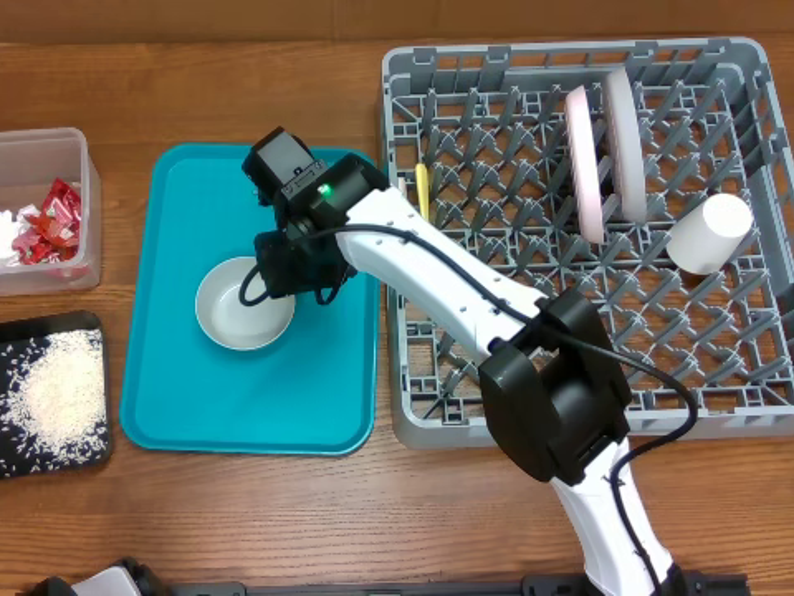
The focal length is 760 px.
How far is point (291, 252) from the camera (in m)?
0.76
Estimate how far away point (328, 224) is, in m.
0.61
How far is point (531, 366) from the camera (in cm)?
50.1
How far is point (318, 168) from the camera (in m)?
0.69
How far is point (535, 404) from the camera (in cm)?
51.1
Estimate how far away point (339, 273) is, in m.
0.81
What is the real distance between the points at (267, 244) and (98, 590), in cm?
36.4
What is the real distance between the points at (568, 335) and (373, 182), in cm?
19.8
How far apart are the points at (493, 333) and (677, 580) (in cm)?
33.7
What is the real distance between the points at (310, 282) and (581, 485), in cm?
35.0
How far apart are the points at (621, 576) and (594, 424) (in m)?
0.18
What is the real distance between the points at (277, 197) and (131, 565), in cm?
36.8
